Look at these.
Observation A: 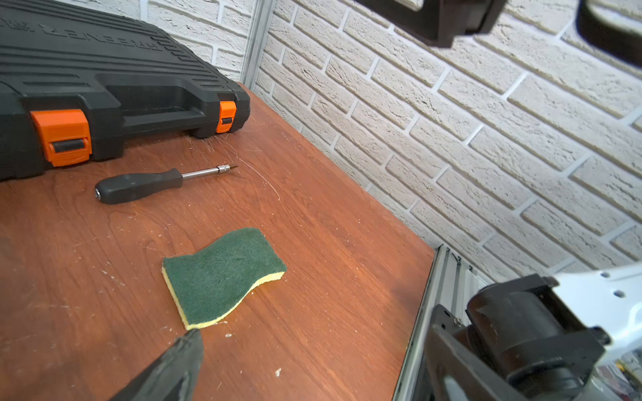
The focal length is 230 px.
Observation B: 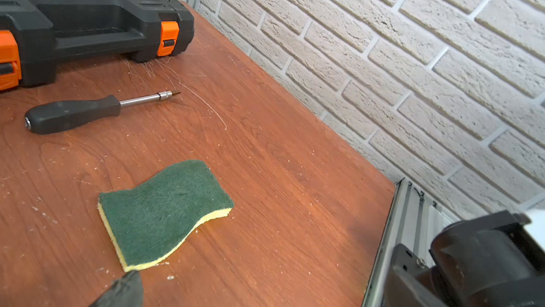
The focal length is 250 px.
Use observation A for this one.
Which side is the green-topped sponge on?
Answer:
left
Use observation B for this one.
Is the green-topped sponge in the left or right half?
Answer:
left
